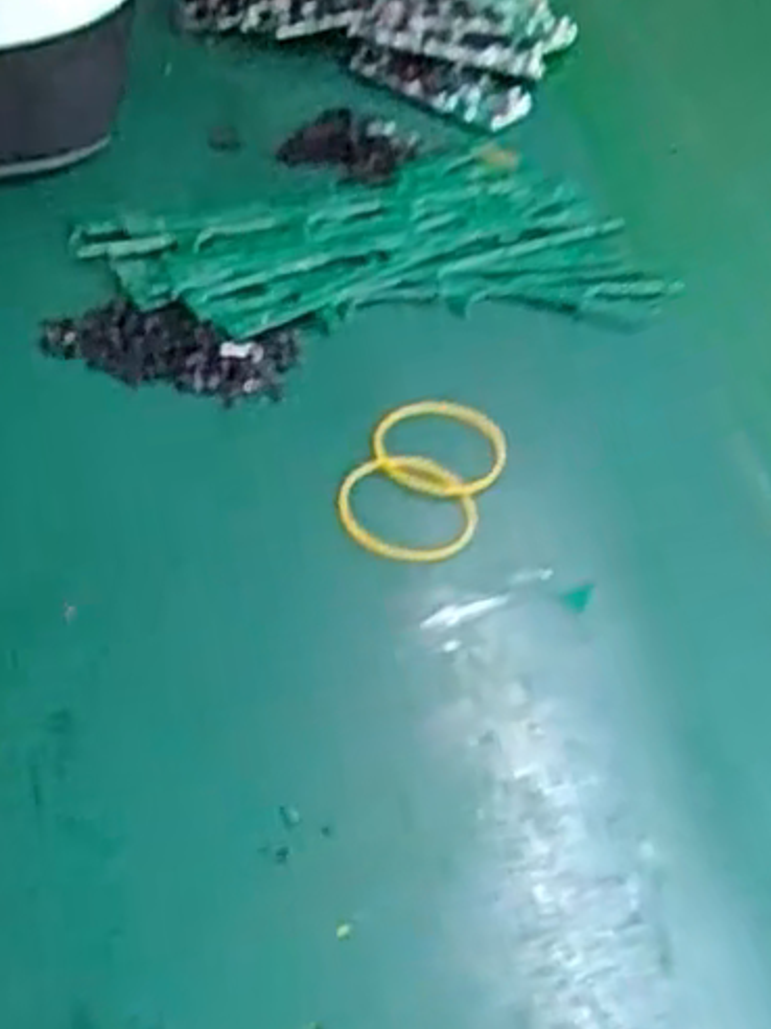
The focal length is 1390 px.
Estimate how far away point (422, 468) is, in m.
0.507
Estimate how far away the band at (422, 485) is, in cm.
48.4
